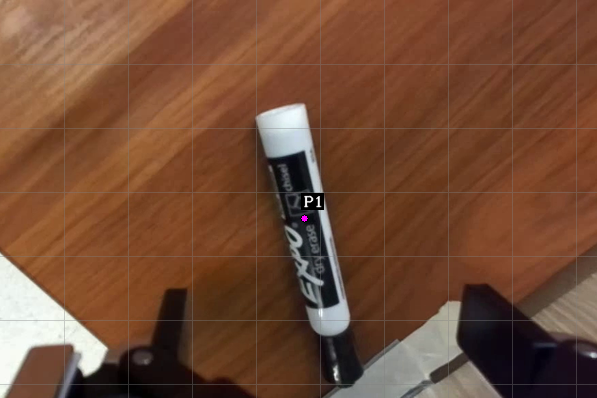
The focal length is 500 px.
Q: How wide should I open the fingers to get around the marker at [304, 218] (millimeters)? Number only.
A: 18
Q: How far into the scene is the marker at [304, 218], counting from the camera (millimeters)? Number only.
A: 187
